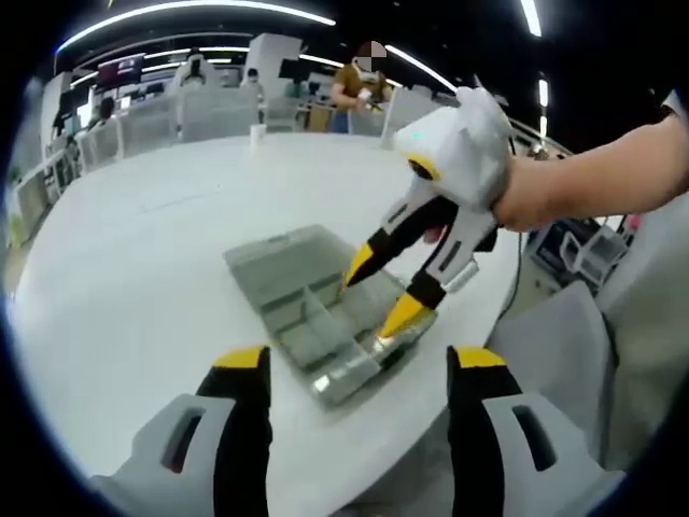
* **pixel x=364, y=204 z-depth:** 541 millimetres
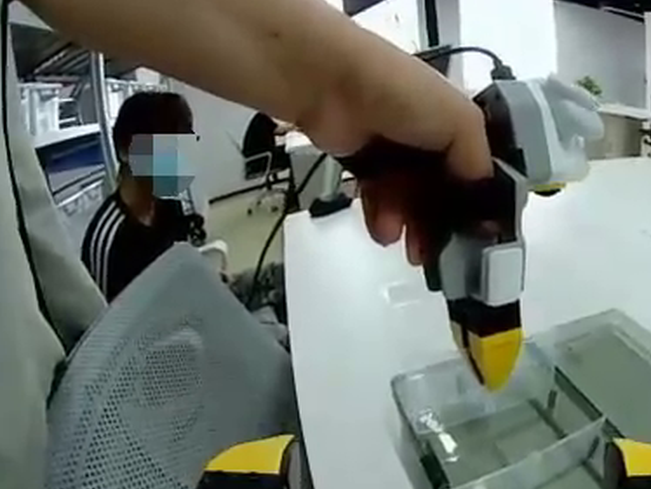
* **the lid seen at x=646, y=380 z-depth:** 198 millimetres
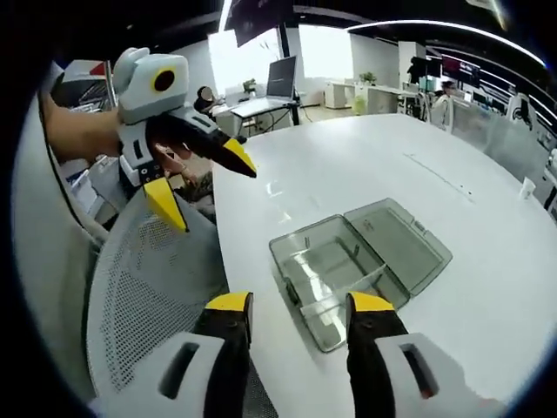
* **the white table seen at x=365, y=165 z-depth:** 459 millimetres
